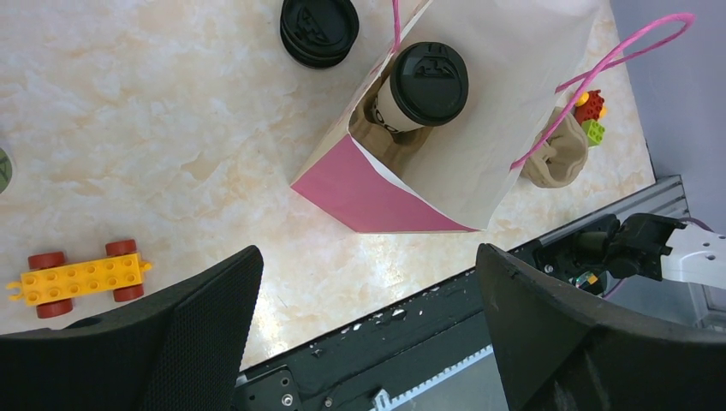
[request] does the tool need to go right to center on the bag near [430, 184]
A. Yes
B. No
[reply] A
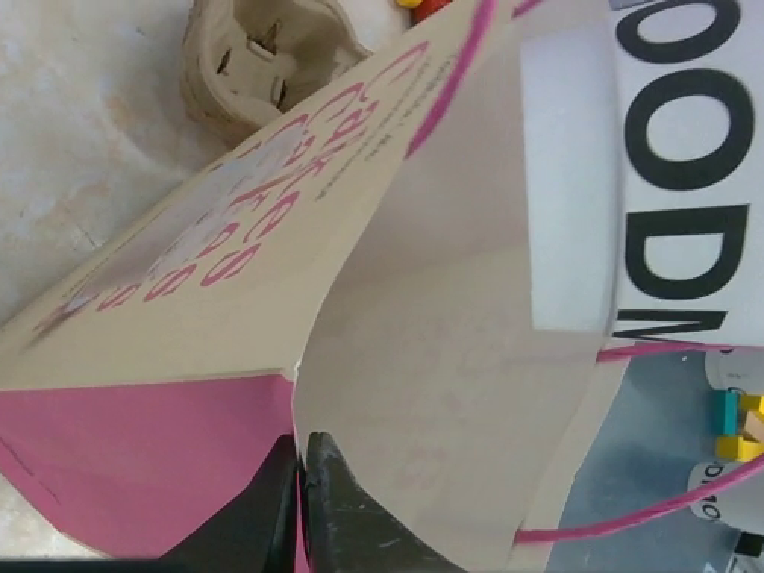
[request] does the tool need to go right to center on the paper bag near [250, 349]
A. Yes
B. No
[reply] B
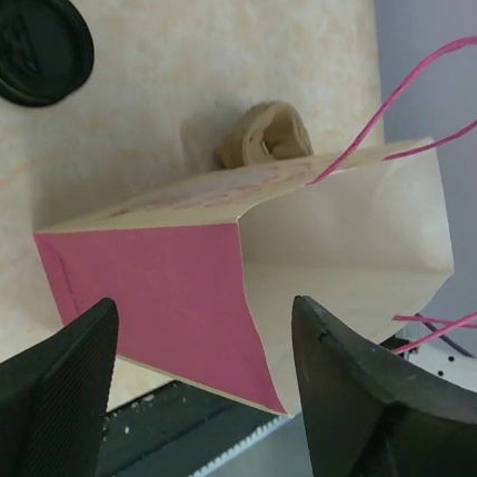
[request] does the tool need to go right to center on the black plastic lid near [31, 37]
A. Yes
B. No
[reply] B
